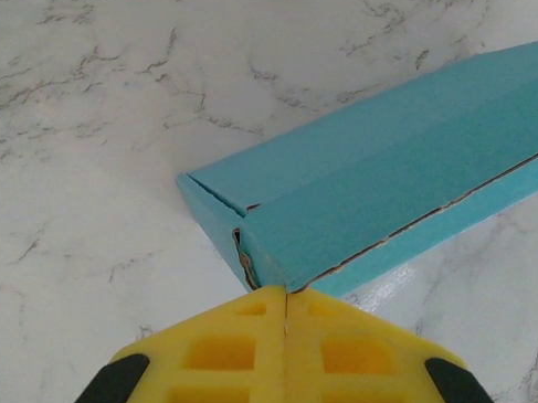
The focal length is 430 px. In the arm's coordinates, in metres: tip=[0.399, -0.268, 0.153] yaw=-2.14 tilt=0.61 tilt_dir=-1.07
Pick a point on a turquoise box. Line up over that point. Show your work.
Turquoise box: pixel (326, 205)
Going straight down, the gripper lands at: (258, 286)
Error right in the picture ≈ 0.017 m
Error up in the picture ≈ 0.022 m
Picture right, in the arm's axes = (cos(yaw), sin(yaw)) = (cos(-2.14), sin(-2.14)) = (-0.539, -0.842)
Picture up, in the arm's axes = (-sin(yaw), cos(yaw)) = (0.842, -0.539)
Move = error right * picture right + error up * picture up = 0.017 * (-0.539, -0.842) + 0.022 * (0.842, -0.539) = (0.009, -0.026) m
Goal = tip + move = (0.399, -0.268) + (0.009, -0.026) = (0.408, -0.294) m
Distance to move = sqrt(0.009^2 + (-0.026)^2) = 0.028 m
Already lined up (within 0.02 m)? 0.028 >= 0.02, so no
